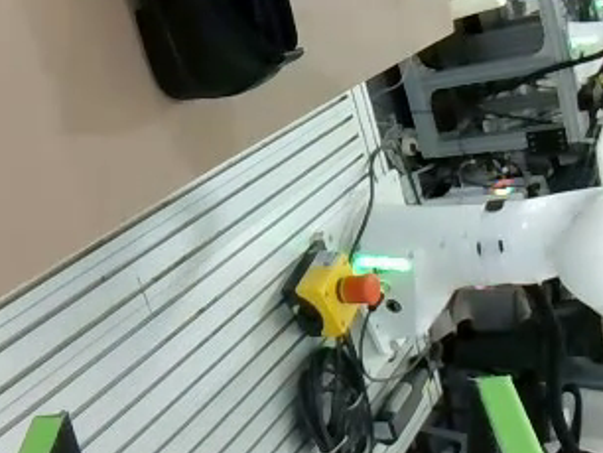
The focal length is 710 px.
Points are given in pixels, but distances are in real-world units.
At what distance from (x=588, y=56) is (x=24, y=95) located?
2.27 metres

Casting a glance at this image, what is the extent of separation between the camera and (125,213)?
1.570ft

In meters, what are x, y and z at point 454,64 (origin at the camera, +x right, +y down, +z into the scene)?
(0.591, -0.621, 2.675)

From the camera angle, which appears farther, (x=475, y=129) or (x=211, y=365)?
(x=475, y=129)

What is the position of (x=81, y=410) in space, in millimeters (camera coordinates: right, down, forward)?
(-194, 165, 604)

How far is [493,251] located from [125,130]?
21.39 inches

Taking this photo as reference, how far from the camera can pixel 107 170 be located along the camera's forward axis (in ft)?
1.53

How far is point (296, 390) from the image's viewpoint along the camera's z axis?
87.6 centimetres

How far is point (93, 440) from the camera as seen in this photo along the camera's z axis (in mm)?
611

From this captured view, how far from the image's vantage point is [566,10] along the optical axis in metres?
2.40

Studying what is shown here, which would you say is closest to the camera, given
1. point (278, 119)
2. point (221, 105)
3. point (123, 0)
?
point (123, 0)

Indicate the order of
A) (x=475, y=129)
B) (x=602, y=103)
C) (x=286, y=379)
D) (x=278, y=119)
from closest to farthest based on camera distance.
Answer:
(x=278, y=119)
(x=286, y=379)
(x=602, y=103)
(x=475, y=129)

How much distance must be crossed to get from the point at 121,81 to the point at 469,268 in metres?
0.56

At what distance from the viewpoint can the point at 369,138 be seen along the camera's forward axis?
1055mm

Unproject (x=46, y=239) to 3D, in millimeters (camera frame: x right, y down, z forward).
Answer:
(-157, 8, 423)

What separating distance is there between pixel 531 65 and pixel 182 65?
2203mm

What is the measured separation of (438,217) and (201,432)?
16.27 inches

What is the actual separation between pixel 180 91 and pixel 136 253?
21.1cm

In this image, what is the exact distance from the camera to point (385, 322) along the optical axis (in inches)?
38.97

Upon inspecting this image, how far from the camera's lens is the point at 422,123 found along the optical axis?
2.77m

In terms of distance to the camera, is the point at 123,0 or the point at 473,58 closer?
the point at 123,0

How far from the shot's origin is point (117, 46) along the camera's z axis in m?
0.48

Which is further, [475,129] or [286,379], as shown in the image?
[475,129]
